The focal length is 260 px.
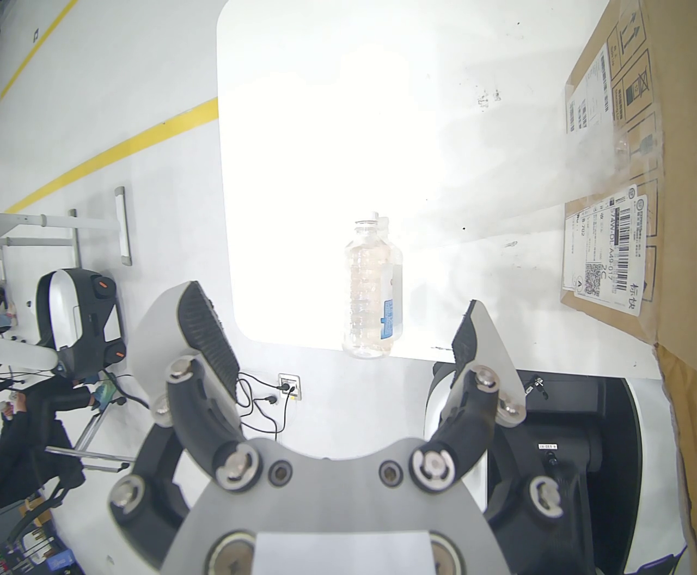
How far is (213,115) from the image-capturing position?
1.156 metres

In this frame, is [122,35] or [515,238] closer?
[515,238]

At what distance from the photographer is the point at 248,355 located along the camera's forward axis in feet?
4.022

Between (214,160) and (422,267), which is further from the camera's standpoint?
(214,160)

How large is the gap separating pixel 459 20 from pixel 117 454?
292.4 centimetres

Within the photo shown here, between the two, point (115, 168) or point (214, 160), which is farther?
point (115, 168)

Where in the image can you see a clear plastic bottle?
(370, 288)

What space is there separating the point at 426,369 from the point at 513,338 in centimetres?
68.7

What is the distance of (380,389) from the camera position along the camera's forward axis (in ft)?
3.312

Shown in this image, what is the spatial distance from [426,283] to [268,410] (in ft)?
3.751

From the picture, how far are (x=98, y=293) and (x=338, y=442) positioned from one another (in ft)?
5.348

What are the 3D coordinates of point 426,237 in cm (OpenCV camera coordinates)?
(11.1, -6.6, 32.9)

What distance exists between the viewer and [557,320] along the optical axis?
0.282 m

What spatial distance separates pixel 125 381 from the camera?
1.720 metres

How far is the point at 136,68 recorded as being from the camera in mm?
1330

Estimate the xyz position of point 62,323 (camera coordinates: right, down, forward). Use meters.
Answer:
(-1.576, 0.188, 1.381)

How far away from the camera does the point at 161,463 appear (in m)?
0.072

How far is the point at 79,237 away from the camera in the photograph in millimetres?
1664
